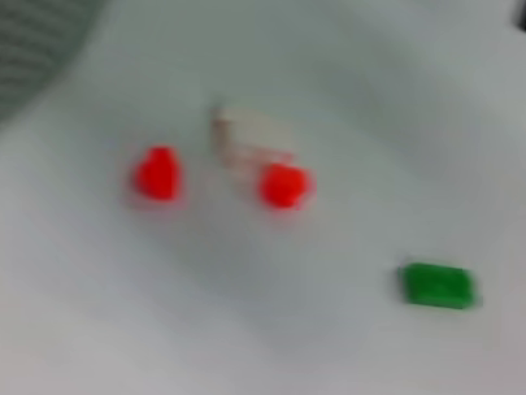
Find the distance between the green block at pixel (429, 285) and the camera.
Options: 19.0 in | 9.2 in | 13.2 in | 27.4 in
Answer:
13.2 in
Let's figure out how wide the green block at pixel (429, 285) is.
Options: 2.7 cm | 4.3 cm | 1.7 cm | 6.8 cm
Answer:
1.7 cm
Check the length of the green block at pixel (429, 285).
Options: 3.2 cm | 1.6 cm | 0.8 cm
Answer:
3.2 cm
